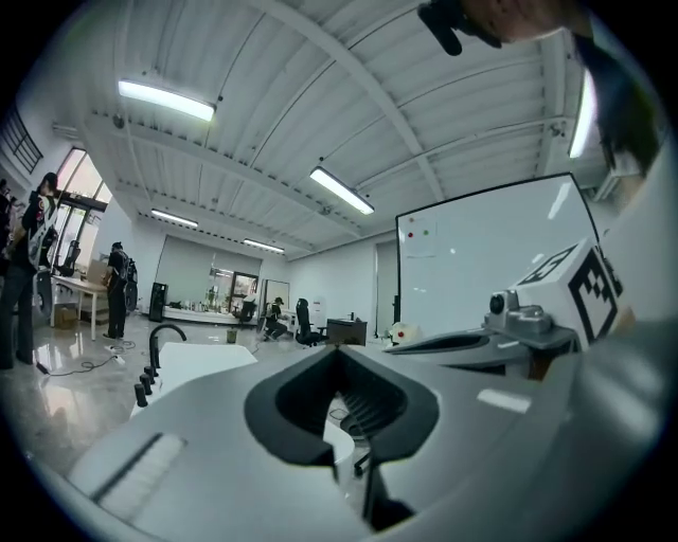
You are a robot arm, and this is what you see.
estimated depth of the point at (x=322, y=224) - 3.7 metres
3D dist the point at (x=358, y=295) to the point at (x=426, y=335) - 3.0 metres
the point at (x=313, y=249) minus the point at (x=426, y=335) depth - 4.0 metres
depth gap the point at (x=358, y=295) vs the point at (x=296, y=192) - 1.3 metres
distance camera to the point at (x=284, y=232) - 4.2 metres
